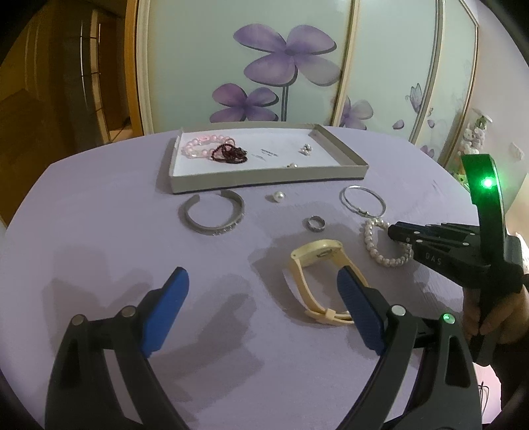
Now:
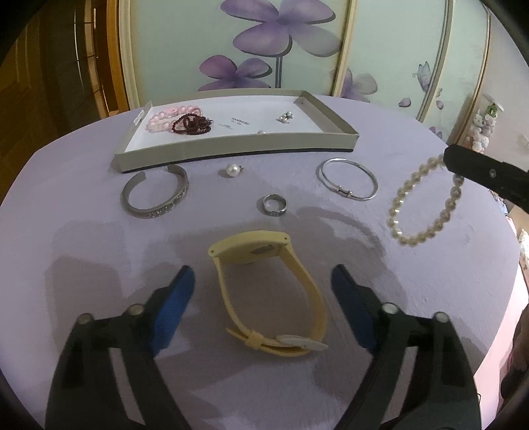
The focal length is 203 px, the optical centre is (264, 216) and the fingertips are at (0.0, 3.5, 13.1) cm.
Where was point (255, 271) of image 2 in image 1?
[315, 269]
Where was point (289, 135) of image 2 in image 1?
[317, 168]
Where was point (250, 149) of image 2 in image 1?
[287, 179]
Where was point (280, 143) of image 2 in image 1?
[310, 174]
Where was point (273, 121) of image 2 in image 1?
[297, 153]
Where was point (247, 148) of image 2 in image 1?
[286, 178]
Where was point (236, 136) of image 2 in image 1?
[278, 169]
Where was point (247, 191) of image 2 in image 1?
[293, 213]
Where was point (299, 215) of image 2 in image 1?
[335, 230]
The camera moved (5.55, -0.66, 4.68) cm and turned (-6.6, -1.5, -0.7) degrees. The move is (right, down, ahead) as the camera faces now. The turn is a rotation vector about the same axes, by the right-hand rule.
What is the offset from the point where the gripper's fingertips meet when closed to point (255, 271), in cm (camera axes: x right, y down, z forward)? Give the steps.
Match in image 1: (315, 269)
Lens distortion: small
With the camera's turn undone = (315, 269) rotated by (6.6, 1.5, 0.7) degrees = (319, 246)
Disparity in x = 319 − 255 = 64 px
Pixels from centre = 319 − 264 = 55 px
Depth = (focal length × move right − pixels from centre × move ahead) ÷ disparity = (203 × 5.55 − 55 × 4.68) ÷ 64 = (1126.65 − 257.4) ÷ 64 = 869.25 ÷ 64 = 13.6 cm
Right of the camera = (x − centre x) × depth ÷ focal length = (255 − 264) × 13.6 ÷ 203 = -0.6 cm
Down from the camera = (y − centre y) × depth ÷ focal length = (271 − 216) × 13.6 ÷ 203 = 3.7 cm
Offset = (right, down, depth) − fingertips = (-0.6, 3.7, 13.6) − (0.0, 3.5, 13.1) = (-0.6, 0.2, 0.5) cm
Between the fingers? yes
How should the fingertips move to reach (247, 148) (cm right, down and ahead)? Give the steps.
Match in image 1: (286, 178)
Lens distortion: small
With the camera's turn undone = (286, 178) rotated by (6.6, 1.5, 0.7) degrees = (293, 153)
Disparity in x = 293 − 247 = 46 px
Pixels from centre = 293 − 264 = 29 px
Depth = (focal length × move right − pixels from centre × move ahead) ÷ disparity = (203 × 5.55 − 29 × 4.68) ÷ 46 = (1126.65 − 135.72) ÷ 46 = 990.93 ÷ 46 = 21.5 cm
Right of the camera ≈ -1.8 cm
Down from the camera ≈ -7.5 cm
Offset = (right, down, depth) − fingertips = (-1.8, -7.5, 21.5) − (0.0, 3.5, 13.1) = (-1.8, -11.0, 8.4) cm
Between the fingers? no
